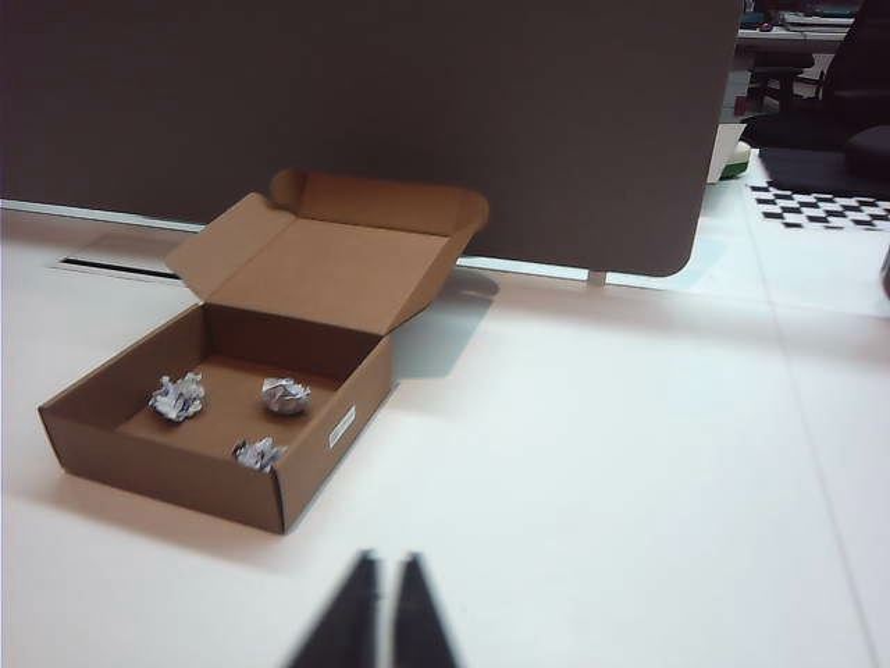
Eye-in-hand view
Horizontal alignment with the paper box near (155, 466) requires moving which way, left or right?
left
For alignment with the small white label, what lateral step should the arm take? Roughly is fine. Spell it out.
eighty-six millimetres to the left
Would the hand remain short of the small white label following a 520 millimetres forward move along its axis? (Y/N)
N
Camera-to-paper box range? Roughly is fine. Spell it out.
four hundred fifty-five millimetres
